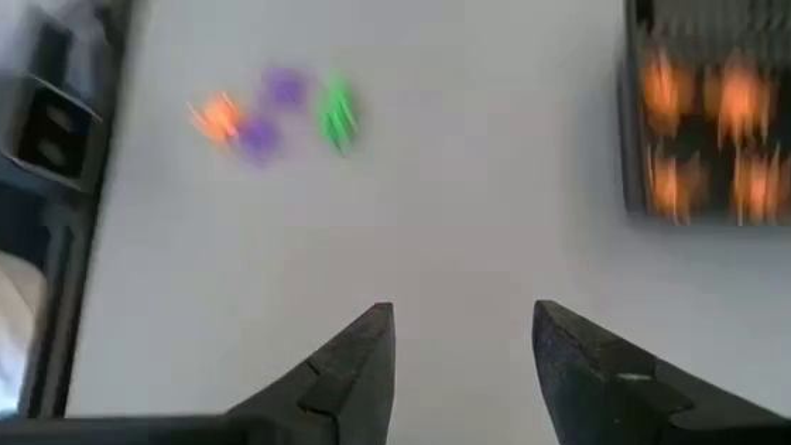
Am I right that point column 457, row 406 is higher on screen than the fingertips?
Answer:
No.
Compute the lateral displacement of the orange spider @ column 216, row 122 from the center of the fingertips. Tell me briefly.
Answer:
124 mm to the left, roughly.
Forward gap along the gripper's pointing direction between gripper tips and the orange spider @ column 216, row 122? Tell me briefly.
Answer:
About 168 mm, forward only.
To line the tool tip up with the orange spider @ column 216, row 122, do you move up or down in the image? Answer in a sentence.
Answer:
Go up to aim at the orange spider @ column 216, row 122.
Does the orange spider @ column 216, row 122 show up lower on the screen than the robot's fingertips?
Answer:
No.
